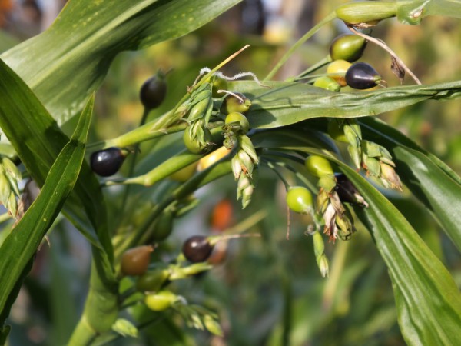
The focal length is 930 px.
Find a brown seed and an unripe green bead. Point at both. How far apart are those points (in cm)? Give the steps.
Brown seed: at (136, 261), depth ≈ 25.0 cm
Unripe green bead: at (347, 48), depth ≈ 22.9 cm
Offset across the image ≈ 7.7 cm
Depth offset = 25.0 - 22.9 = 2.1 cm
Distance = sqrt(offset across the image^2 + depth offset^2) = sqrt(7.7^2 + 2.1^2) = 8.0 cm
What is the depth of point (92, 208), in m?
0.23
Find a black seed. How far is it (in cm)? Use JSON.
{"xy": [107, 161], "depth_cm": 22.6}
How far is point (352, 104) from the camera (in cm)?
21.2
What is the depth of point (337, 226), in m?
0.22
